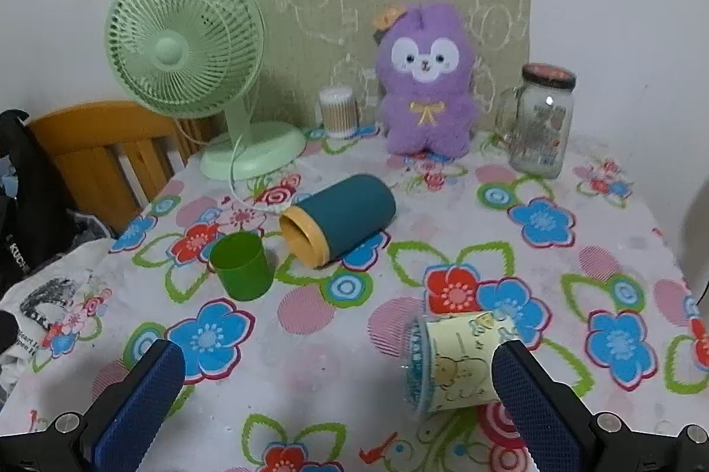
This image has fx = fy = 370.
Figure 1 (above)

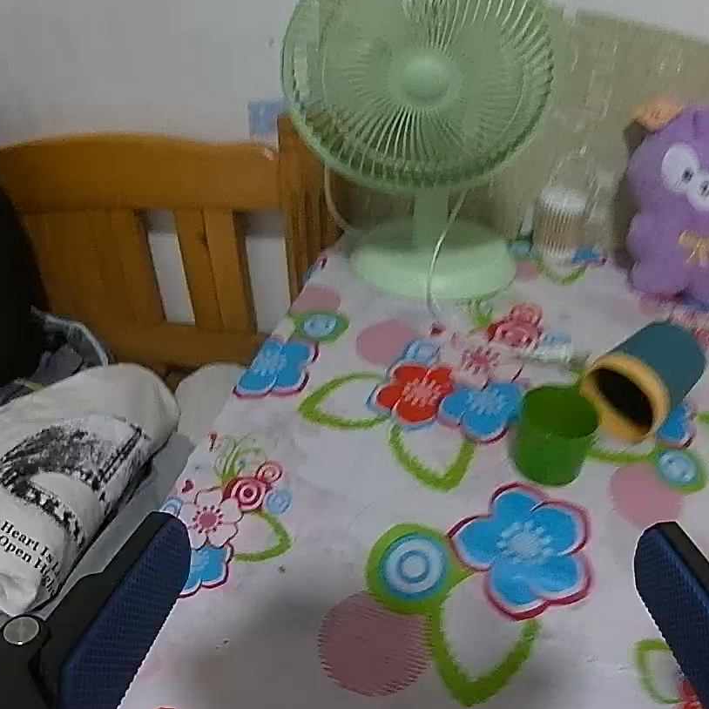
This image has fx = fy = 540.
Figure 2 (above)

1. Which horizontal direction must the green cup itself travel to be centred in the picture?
left
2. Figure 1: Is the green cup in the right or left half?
left
